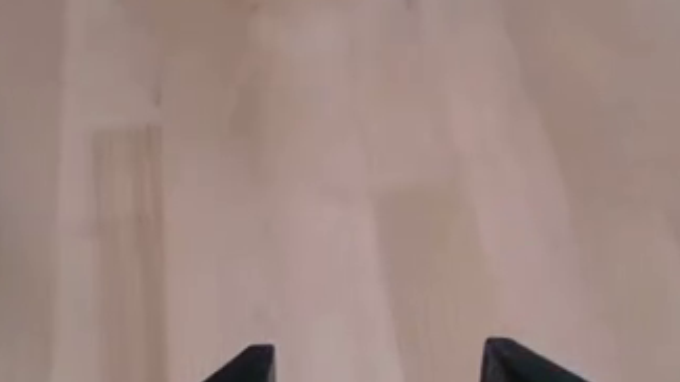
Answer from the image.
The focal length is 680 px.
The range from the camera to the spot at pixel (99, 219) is 29.4cm.
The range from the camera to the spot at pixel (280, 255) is 29.3cm.
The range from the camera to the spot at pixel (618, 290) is 30.0cm.
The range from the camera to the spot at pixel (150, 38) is 35.1cm.
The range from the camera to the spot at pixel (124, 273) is 28.1cm.
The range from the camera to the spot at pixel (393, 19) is 37.3cm.
